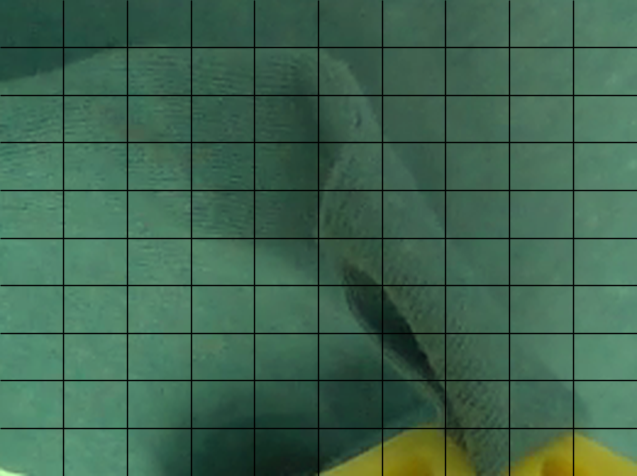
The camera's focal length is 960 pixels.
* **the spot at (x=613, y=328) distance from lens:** 23.8cm.
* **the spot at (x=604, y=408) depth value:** 24.7cm.
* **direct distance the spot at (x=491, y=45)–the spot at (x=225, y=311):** 8.0cm.
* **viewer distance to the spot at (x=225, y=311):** 19.5cm.
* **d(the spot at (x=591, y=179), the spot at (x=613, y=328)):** 4.1cm.
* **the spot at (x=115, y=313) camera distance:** 19.6cm.
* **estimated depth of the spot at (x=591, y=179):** 22.2cm.
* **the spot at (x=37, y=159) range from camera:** 17.0cm.
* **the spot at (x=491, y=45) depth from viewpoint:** 20.6cm.
